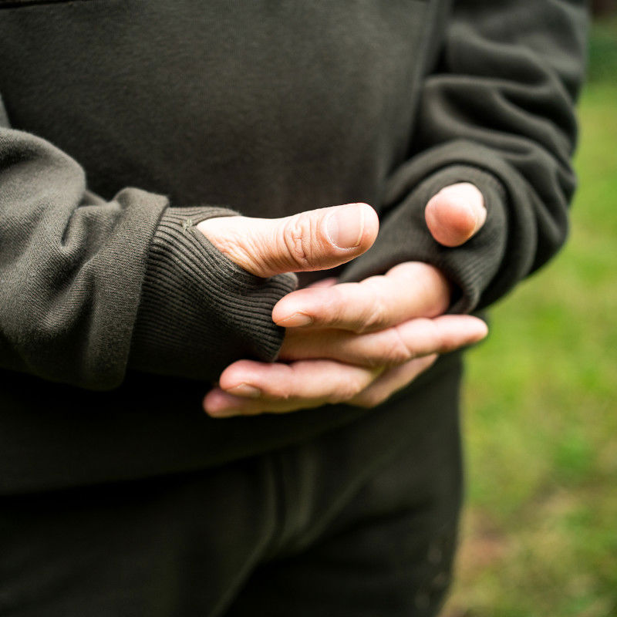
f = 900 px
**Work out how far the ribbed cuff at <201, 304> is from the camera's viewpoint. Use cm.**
roughly 38 cm

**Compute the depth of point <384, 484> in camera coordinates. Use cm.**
roughly 52 cm

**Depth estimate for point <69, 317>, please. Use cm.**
roughly 37 cm

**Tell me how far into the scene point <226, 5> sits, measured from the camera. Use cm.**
roughly 42 cm

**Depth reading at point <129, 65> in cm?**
roughly 41 cm

